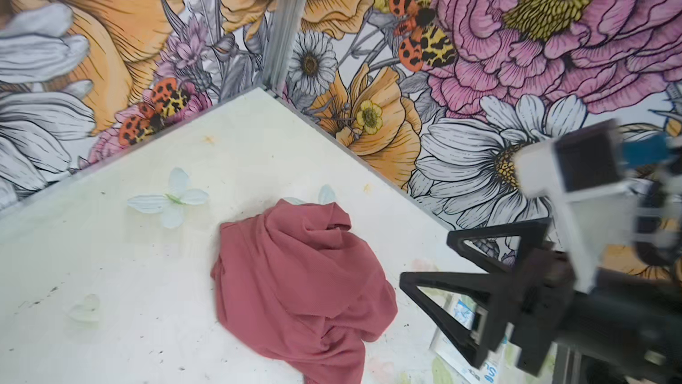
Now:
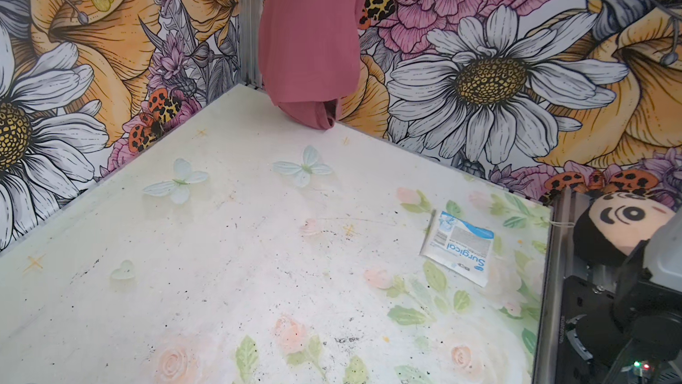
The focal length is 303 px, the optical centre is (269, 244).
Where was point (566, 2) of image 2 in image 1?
[644, 115]
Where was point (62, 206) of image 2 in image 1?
[21, 198]
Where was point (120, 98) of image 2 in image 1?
[117, 82]
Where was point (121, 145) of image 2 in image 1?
[110, 136]
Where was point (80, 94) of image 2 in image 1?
[67, 70]
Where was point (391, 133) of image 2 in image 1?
[411, 185]
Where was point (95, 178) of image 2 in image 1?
[71, 169]
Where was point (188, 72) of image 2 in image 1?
[205, 65]
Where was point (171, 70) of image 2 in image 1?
[186, 59]
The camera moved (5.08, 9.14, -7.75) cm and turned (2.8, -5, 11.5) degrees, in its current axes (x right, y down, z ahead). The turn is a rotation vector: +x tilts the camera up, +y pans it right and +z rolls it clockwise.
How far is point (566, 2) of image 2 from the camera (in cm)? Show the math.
In image 1: (644, 115)
Lens distortion: small, but non-square pixels can throw off triangulation
Depth ≈ 43.9 cm
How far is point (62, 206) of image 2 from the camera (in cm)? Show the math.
In image 1: (21, 198)
Lens distortion: small
Corrected for the turn = (21, 198) rotated by (-2.8, 5, -11.5) degrees = (60, 260)
Shift in y = 260 − 206 = 54 px
Pixels from centre = 260 − 244 = 16 px
Depth = (focal length × move down − pixels from centre × move ahead) / shift = (303 × 9.14 − 16 × (-7.75)) / 54 = (2769.42 − (-124)) / 54 = 2893.42 / 54 = 53.6 cm
